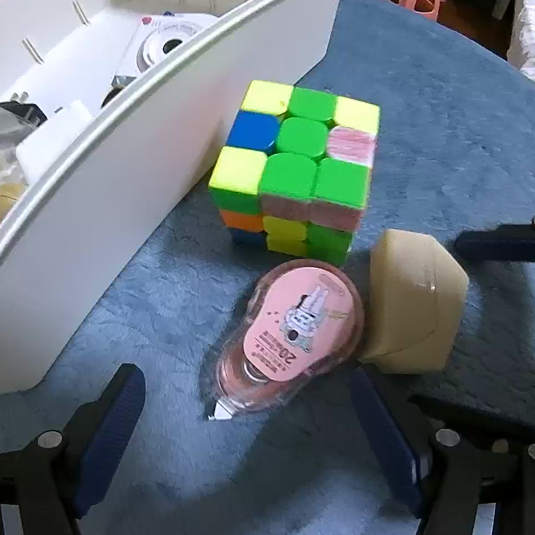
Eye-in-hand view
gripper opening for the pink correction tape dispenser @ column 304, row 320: 0.040 m
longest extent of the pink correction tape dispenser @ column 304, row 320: 0.069 m
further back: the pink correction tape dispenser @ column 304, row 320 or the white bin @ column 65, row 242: the pink correction tape dispenser
